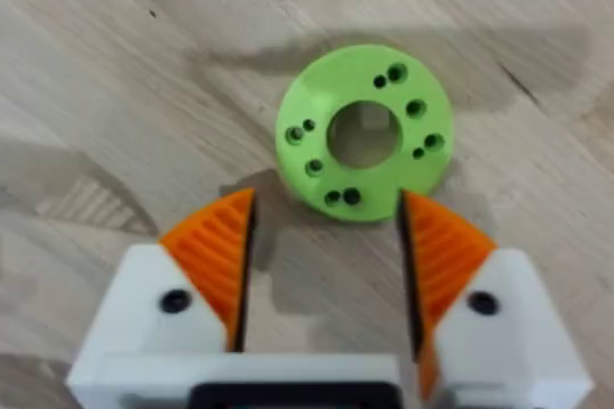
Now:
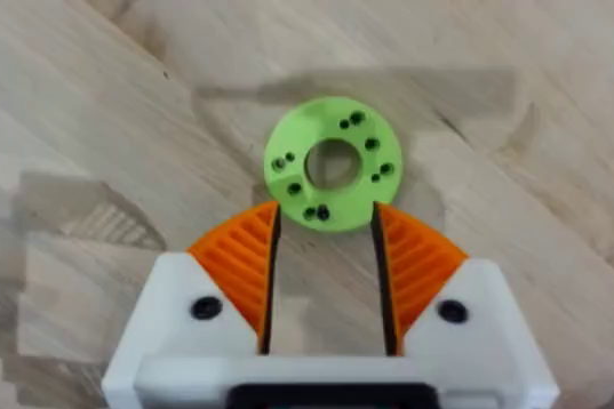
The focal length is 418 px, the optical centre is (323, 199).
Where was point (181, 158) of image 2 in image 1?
[175, 124]
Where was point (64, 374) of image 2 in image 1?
[47, 374]
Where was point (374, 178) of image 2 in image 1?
[416, 154]
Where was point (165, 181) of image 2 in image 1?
[156, 152]
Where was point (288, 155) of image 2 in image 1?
[307, 123]
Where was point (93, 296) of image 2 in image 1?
[76, 288]
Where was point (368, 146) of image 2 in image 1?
[410, 112]
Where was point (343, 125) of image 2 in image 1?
[378, 82]
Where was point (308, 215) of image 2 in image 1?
[330, 199]
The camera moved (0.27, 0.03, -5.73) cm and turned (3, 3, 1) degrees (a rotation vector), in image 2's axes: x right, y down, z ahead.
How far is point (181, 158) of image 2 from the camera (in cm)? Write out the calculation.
Match in image 1: (175, 124)
Lens distortion: small
Without the rotation = (175, 124) rotated by (-3, -3, -1) degrees = (150, 148)
Disparity in x = 150 - 181 = -31 px
Pixels from centre = 150 - 323 = -173 px
Depth = (focal length * move right - pixels from centre * move ahead) / disparity = (418 * 0.27 - (-173) * (-5.73)) / (-31) = (112.86 - 991.29) / (-31) = -878.43 / (-31) = 28.3 cm
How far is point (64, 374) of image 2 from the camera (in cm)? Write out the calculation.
Match in image 1: (47, 374)
Lens distortion: small
Without the rotation = (47, 374) rotated by (-3, -3, -1) degrees = (11, 413)
Disparity in x = 11 - 64 = -53 px
Pixels from centre = 11 - 323 = -312 px
Depth = (focal length * move right - pixels from centre * move ahead) / disparity = (418 * 0.27 - (-312) * (-5.73)) / (-53) = (112.86 - 1787.76) / (-53) = -1674.9 / (-53) = 31.6 cm
